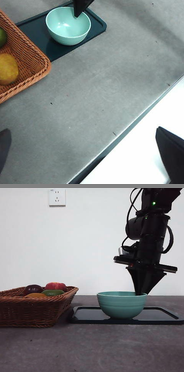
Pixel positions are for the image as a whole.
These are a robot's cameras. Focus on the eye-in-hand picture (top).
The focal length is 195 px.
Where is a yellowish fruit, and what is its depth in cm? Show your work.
Location: (4, 68)
Edges: (1, 54), (9, 83)
Span in the image = √((9 - 1)² + (83 - 54)²) = 30 px
Actual span ≈ 6.7 cm
Depth = focal length × actual span / span in the image = 195 × 6.7 / 30 = 43.5 cm
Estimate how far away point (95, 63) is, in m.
0.537
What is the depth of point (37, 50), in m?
0.444
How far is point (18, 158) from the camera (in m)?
0.379
